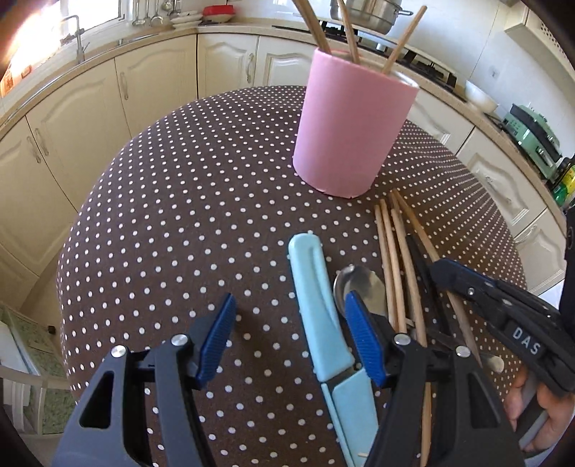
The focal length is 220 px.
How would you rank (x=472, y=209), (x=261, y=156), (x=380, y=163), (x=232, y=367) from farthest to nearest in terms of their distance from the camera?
1. (x=472, y=209)
2. (x=261, y=156)
3. (x=380, y=163)
4. (x=232, y=367)

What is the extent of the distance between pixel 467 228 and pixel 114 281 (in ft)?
1.10

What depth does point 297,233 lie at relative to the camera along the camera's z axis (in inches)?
6.02

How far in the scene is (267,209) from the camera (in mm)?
160

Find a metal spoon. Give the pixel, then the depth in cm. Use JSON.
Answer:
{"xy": [363, 287], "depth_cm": 13.6}

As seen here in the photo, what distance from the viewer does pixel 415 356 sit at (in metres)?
0.06

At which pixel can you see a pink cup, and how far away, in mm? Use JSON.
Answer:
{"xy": [350, 134], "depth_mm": 133}

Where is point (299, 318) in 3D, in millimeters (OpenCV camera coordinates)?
(6, 45, 122)

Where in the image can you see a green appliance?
(535, 140)

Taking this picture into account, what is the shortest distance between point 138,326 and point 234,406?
71 mm

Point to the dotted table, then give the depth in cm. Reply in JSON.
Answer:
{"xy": [179, 215], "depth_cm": 14.5}

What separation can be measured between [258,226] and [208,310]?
65 millimetres

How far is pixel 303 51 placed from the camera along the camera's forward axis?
0.55 metres

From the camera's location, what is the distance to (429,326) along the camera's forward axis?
0.13 metres

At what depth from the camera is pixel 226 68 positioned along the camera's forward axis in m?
0.74

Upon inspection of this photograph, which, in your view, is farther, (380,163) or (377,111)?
(380,163)

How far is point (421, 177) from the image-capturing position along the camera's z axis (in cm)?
22.7

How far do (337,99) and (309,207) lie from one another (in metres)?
0.08

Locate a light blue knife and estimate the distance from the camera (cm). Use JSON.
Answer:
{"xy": [319, 323], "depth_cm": 11.6}

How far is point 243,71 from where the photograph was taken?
2.377ft

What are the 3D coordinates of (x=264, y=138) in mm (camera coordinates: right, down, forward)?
(-26, -106, 211)

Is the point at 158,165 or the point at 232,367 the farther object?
the point at 158,165

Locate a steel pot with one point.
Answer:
(366, 14)
